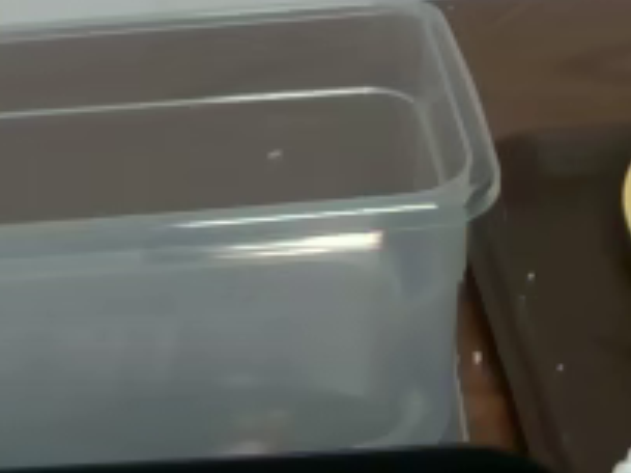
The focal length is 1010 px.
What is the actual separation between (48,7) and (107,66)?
25.8cm

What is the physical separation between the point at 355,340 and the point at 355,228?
0.038 meters

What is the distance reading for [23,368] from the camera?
10.74 inches

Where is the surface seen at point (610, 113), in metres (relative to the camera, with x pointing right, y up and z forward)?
(0.140, 0.059, 0.479)

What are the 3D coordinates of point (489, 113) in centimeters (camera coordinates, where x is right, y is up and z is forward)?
(8.3, 5.9, 48.0)

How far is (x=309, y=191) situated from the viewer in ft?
1.225

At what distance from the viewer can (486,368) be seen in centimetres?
34.0

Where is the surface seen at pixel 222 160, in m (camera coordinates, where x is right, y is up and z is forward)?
(-0.034, 0.028, 0.368)

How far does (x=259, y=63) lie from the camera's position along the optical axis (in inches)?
13.65

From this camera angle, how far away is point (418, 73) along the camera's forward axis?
1.040 feet

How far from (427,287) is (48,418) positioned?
0.112 meters

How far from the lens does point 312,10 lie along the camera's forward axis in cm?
34.0

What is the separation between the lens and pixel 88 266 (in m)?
0.251

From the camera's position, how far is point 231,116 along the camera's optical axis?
0.358 meters

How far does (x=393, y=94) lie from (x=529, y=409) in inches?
4.40

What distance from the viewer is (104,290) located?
25.7 centimetres

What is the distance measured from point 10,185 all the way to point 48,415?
122mm
